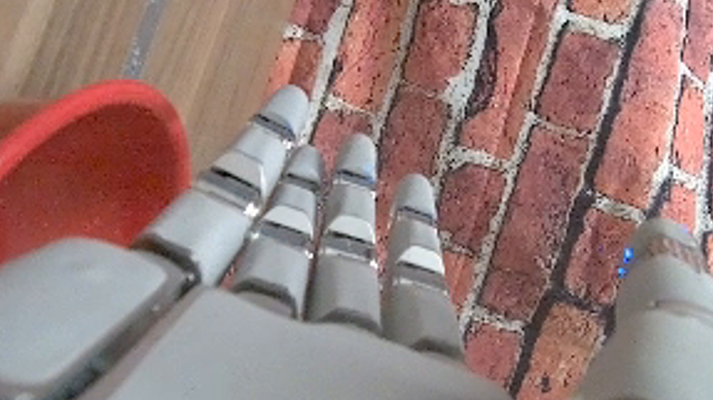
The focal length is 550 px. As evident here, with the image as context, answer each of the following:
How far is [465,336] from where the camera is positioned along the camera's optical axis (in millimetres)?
570

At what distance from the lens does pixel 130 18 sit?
265 mm

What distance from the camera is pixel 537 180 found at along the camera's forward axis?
1.711ft

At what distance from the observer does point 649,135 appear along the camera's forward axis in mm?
498

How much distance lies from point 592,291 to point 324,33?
357mm

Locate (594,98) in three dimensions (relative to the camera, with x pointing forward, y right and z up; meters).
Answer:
(0.504, 0.227, 0.089)

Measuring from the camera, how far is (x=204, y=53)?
0.364 meters

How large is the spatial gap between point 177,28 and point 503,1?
32.8cm

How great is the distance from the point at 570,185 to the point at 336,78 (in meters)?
0.250

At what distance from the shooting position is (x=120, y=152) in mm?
213

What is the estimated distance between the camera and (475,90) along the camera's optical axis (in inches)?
20.73

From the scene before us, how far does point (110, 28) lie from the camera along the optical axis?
25.1 cm

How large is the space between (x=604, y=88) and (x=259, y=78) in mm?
320

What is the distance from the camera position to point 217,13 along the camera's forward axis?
14.30 inches

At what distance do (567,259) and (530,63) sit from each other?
180mm

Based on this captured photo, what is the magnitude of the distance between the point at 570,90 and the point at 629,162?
0.084 meters

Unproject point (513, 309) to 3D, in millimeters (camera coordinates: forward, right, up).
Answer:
(558, 163, -104)

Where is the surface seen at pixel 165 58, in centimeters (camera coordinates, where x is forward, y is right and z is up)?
(31.2, -10.4, 7.2)
